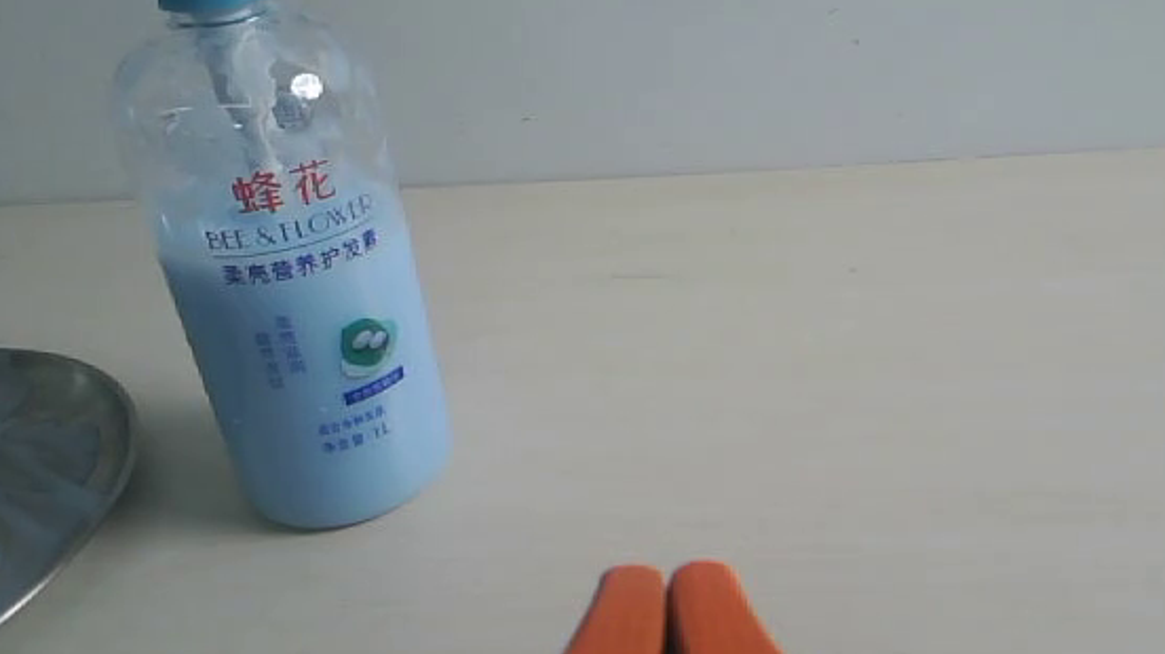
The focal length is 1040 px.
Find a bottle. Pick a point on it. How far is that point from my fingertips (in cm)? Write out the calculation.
Where the fingertips would meet: pixel (666, 647), depth ≈ 12.0 cm
Bottle: pixel (250, 138), depth ≈ 32.8 cm
Forward = object depth - fingertip depth = 32.8 - 12.0 = 20.8 cm
Right of the fingertips ≈ -12.8 cm
Down from the fingertips ≈ -10.2 cm
Distance = sqrt(forward^2 + right^2 + down^2) = sqrt(20.8^2 + (-12.8)^2 + (-10.2)^2) = 26.5 cm
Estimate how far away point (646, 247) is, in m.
0.606
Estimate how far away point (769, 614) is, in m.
0.359
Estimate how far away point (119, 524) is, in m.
0.425
